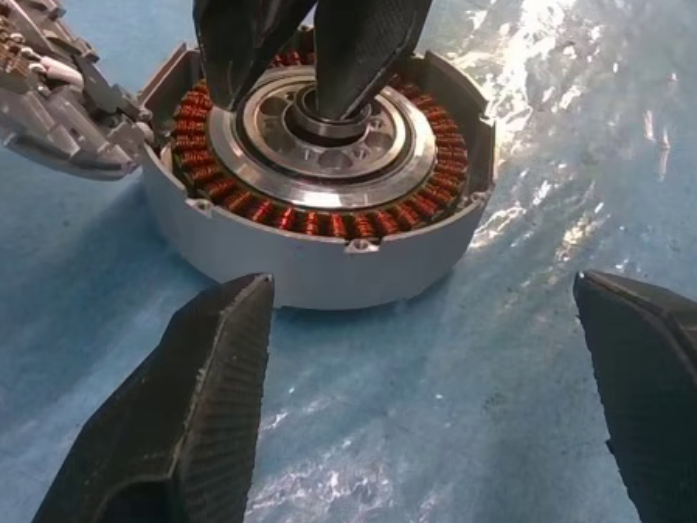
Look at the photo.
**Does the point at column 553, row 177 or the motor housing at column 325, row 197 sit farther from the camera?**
The point at column 553, row 177.

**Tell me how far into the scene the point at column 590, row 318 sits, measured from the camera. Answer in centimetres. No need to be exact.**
Approximately 10 centimetres.

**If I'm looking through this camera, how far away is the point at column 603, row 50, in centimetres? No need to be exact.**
Approximately 27 centimetres.

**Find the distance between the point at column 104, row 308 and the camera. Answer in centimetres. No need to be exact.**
Approximately 15 centimetres.

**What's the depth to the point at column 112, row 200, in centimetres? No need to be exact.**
Approximately 17 centimetres.

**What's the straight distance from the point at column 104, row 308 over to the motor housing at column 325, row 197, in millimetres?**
Approximately 59 millimetres.

